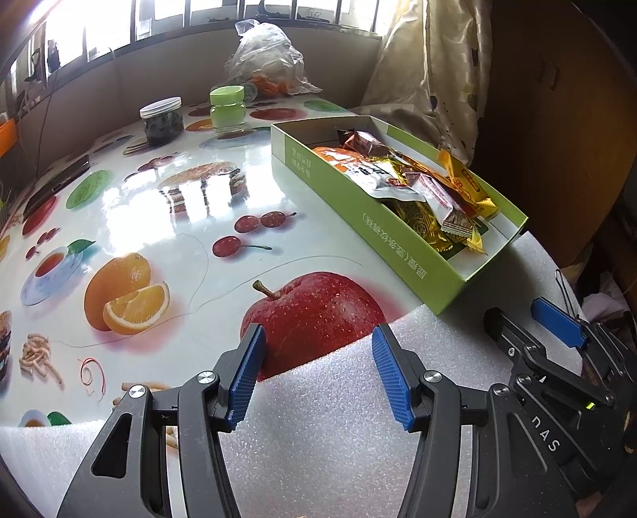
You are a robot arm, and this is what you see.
[request] Please tell me the depth of the green cardboard box at (x=382, y=235) as seen from the camera. (in cm) Reply in plain English.
[reply] I'd say 15.4 centimeters.
[request] Please tell me the depth of the white foam sheet at (x=319, y=438) as seen from the camera. (in cm) Reply in plain English.
[reply] I'd say 9.1 centimeters.
[request] Please tell me the depth of the dark-filled jar at (x=161, y=120) as seen from the camera. (in cm) Reply in plain English.
[reply] I'd say 26.4 centimeters.
[request] Please tell me the depth of the green-lidded jar at (x=227, y=106) as seen from the camera. (in cm) Reply in plain English.
[reply] I'd say 27.4 centimeters.
